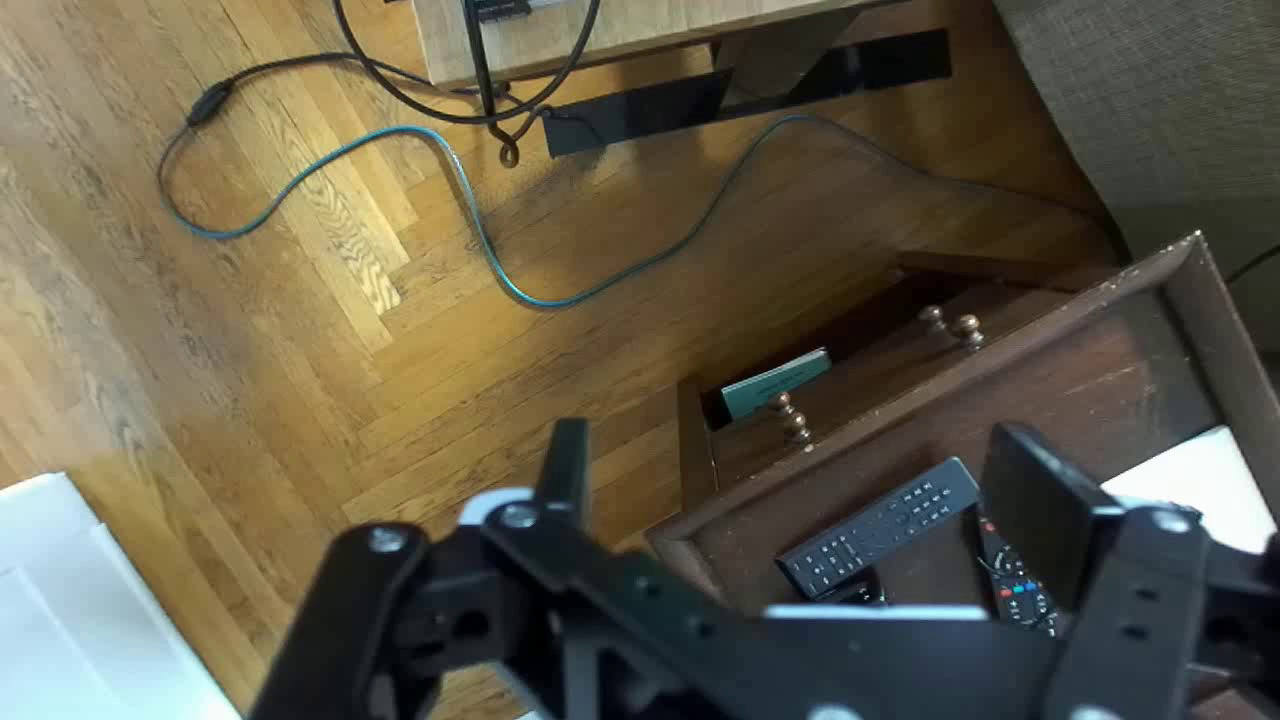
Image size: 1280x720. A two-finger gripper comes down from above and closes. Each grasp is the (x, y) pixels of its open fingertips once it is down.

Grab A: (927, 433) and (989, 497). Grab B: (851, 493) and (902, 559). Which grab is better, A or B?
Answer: B

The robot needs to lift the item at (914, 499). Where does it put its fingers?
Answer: [[869, 484], [917, 546]]

